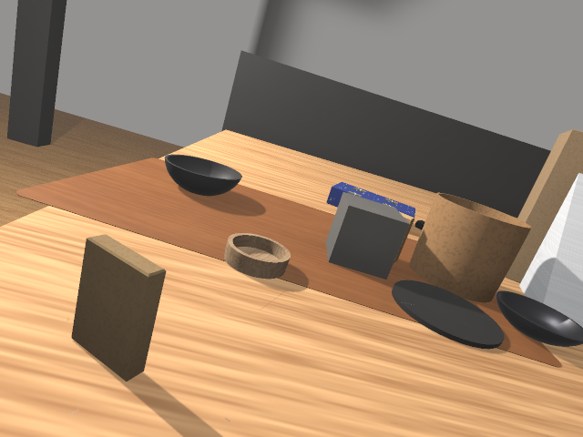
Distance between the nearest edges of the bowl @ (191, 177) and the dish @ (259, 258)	4.5 inches
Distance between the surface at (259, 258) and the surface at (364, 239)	4.1 inches
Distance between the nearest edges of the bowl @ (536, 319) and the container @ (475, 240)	0.3 inches
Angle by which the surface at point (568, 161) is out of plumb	0°
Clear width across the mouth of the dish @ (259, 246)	1.8 inches
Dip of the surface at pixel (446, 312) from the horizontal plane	0°
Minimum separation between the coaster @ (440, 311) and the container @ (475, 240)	0.3 inches
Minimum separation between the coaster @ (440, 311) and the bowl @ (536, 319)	0.5 inches
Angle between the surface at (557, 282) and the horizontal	55°
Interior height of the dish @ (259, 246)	0.4 inches
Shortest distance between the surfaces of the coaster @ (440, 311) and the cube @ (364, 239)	0.4 inches
